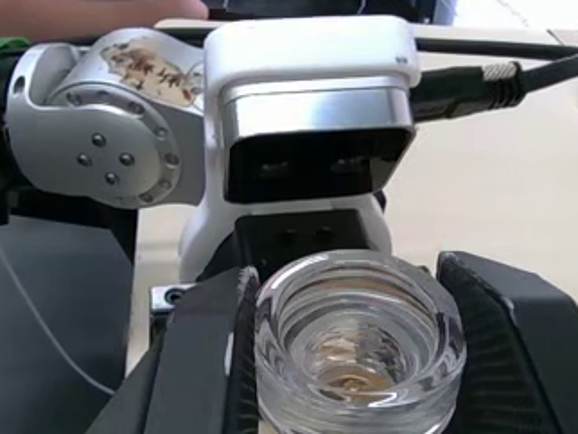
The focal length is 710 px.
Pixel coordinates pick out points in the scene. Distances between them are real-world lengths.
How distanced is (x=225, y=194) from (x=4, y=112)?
0.12m

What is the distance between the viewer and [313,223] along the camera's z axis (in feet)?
0.61

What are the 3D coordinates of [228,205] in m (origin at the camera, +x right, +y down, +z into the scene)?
(-0.016, -0.003, 0.186)

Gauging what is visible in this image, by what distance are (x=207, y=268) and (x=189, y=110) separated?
6.1 centimetres

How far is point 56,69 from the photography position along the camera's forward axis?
0.26m

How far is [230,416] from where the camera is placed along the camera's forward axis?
64mm

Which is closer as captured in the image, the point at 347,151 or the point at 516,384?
the point at 516,384

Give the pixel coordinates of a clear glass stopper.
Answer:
[359, 354]

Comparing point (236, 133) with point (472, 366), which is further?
point (236, 133)

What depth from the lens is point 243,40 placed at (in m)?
0.15

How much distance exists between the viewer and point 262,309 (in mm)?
94

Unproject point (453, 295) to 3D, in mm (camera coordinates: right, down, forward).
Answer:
(21, 10, 91)

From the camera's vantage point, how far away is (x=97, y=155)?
9.87 inches

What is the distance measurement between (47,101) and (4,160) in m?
0.03

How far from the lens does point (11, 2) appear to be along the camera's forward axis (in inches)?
32.80

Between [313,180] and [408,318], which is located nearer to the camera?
[408,318]

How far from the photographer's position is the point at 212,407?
0.211 feet
